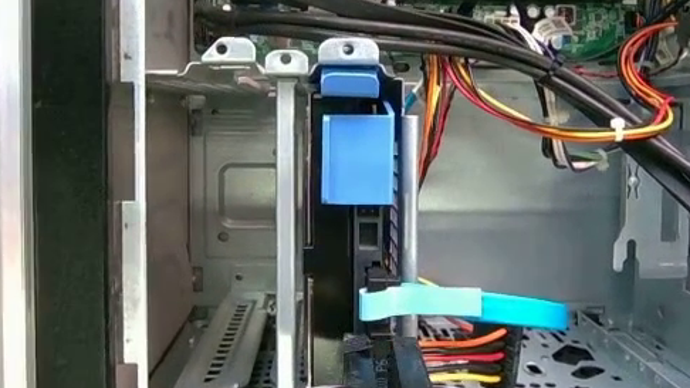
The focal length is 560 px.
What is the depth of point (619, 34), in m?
0.307
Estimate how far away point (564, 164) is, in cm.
27.5
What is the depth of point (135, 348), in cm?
15.2
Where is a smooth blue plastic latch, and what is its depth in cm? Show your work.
Pixel: (358, 141)
Edges: (357, 115), (357, 205)
Size in the image = 205 - 115 = 90 px
True size ≈ 2.6 cm
Distance = focal length · true size / size in the image = 560 · 2.6 / 90 = 16.2 cm
